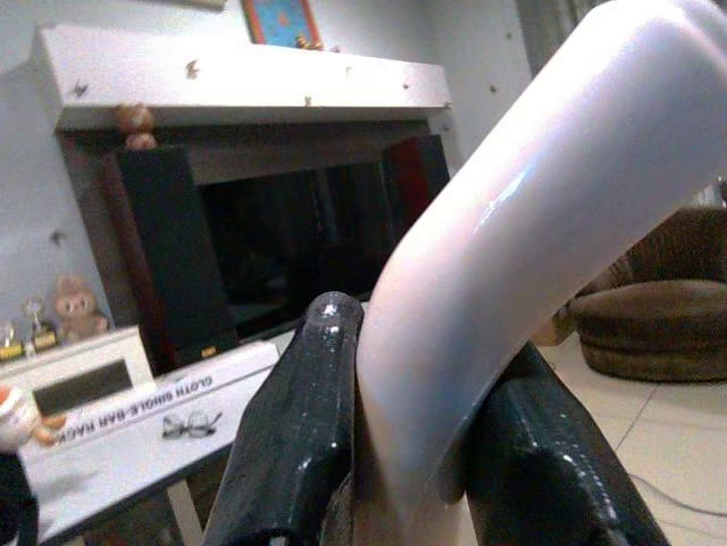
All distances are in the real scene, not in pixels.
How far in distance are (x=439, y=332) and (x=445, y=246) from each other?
0.012 m

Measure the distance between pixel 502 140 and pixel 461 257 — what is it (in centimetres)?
1.8

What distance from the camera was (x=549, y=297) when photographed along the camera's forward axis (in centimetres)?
6.3

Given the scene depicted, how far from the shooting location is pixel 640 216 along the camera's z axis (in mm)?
62

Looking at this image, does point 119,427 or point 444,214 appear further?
point 119,427

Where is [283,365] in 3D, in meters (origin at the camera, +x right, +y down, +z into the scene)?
(-0.012, 0.014, 0.067)

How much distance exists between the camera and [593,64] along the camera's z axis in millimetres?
60

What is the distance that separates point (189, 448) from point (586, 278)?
914mm

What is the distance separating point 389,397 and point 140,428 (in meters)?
1.086

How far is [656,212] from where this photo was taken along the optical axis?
6.3 centimetres

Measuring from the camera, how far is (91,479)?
0.808 m

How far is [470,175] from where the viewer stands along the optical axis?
0.066 m

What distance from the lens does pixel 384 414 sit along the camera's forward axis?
0.214ft

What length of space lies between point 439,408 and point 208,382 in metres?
1.081

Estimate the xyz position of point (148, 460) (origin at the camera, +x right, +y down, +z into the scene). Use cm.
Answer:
(-39.2, 35.0, 83.4)

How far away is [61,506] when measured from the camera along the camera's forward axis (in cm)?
73.6

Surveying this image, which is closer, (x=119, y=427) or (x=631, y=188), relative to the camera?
(x=631, y=188)

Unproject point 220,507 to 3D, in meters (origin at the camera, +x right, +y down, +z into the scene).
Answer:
(-0.017, 0.029, 0.055)

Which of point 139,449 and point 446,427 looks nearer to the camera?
point 446,427

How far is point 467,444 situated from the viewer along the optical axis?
0.220 feet
